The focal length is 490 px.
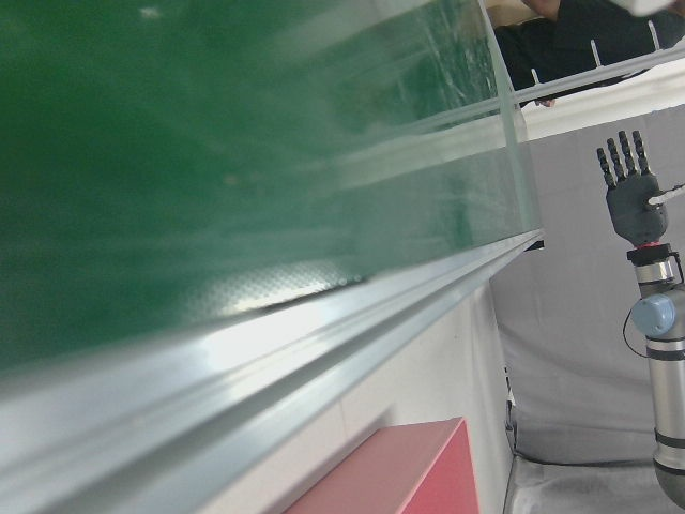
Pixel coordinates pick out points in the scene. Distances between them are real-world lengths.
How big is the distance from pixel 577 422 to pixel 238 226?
1.673 metres

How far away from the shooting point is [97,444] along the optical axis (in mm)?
47

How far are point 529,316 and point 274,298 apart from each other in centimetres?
158.7

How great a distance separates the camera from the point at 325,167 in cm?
10.4

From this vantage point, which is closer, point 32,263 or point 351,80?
point 32,263

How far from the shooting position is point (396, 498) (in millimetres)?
379

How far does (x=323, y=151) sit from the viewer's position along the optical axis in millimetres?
104

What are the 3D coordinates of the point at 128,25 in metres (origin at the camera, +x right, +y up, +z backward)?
(-0.026, 0.028, -0.060)

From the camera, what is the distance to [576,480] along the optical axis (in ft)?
4.411

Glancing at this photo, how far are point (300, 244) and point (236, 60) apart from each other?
3.2 cm

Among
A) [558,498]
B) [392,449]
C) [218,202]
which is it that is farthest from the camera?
[558,498]

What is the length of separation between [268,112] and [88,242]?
4.5 centimetres

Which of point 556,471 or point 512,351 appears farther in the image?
point 512,351

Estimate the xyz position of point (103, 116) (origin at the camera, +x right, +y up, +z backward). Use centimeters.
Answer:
(-2.6, 1.5, -5.4)

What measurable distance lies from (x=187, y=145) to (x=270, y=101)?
2.6 cm

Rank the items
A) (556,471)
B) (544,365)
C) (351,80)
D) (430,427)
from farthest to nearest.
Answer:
(544,365)
(556,471)
(430,427)
(351,80)

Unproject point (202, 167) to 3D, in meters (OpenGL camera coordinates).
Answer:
(-0.019, 0.012, -0.067)

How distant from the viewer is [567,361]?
4.924 feet

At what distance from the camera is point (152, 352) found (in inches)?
2.17

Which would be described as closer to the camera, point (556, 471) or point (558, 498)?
point (558, 498)

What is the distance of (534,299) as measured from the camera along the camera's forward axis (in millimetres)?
1531

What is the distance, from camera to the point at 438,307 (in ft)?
0.534
